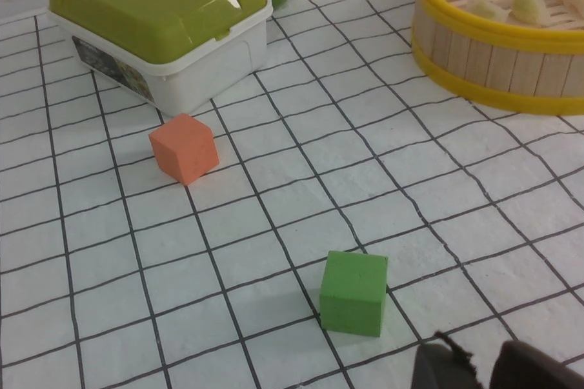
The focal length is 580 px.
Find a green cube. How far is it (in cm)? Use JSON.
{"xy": [354, 281], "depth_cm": 32.9}
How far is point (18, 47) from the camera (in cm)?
64.7
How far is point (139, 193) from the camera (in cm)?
45.4
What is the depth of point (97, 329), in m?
0.370
